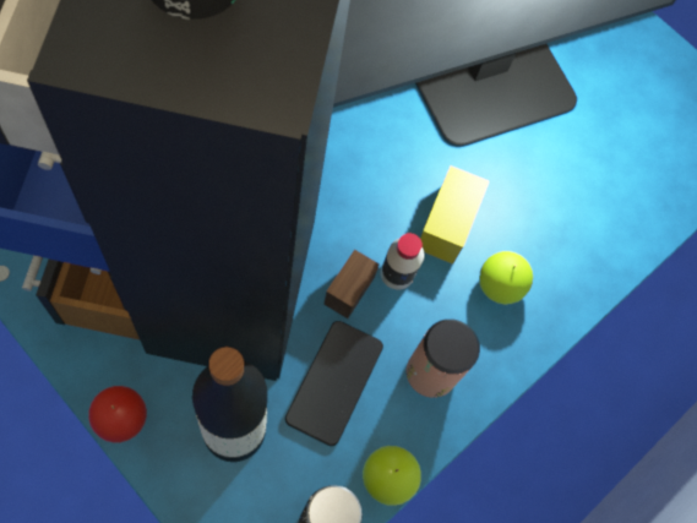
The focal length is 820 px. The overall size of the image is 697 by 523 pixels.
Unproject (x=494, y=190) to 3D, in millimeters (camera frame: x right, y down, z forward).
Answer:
(205, -100, 1156)

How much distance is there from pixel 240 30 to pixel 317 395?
0.582 meters

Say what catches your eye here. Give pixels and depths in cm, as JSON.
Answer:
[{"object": "jar", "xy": [330, 518], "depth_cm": 81.5}, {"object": "block", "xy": [452, 214], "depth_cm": 106.8}, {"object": "bottle", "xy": [402, 261], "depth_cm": 101.2}]

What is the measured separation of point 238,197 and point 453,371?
1.418 ft

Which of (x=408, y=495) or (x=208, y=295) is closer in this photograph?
(x=208, y=295)

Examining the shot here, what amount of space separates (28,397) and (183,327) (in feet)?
3.055

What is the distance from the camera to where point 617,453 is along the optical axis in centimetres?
174.2

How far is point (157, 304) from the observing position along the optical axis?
824mm

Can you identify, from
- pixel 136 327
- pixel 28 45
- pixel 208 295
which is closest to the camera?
pixel 28 45

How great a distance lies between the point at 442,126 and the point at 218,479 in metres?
0.578

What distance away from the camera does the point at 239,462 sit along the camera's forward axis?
97.2cm

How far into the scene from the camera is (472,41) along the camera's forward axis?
1.084 m

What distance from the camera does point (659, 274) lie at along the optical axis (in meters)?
1.920

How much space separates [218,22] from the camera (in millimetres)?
515

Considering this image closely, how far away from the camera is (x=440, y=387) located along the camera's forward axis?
38.49 inches

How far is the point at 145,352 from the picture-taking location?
3.294 ft

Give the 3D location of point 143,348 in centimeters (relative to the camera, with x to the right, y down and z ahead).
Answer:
(-25.0, 10.6, 98.9)

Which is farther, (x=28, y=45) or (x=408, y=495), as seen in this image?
(x=408, y=495)
